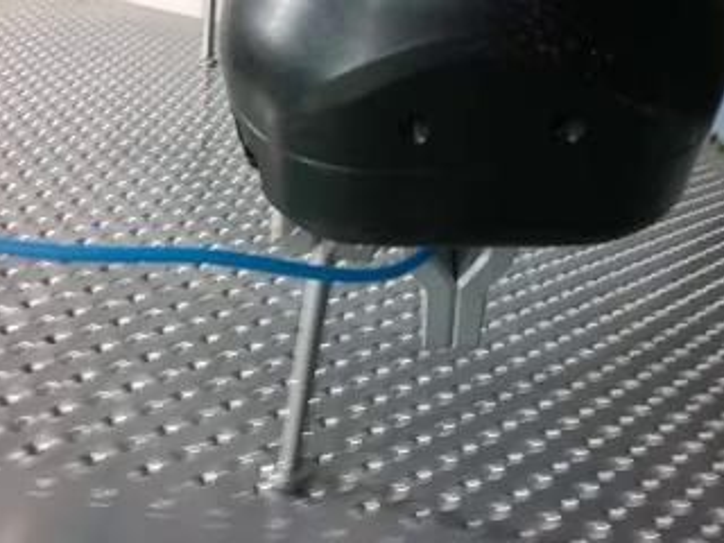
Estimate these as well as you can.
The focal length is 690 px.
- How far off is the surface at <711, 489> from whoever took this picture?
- 29.4 cm, roughly.
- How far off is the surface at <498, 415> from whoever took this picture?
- 31.3 cm, roughly.
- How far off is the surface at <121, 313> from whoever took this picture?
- 32.9 cm, roughly.
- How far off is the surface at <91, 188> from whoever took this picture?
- 42.6 cm, roughly.
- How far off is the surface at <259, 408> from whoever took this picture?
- 29.0 cm, roughly.
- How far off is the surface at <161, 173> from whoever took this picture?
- 45.8 cm, roughly.
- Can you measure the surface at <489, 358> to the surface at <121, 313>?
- It's about 18.2 cm.
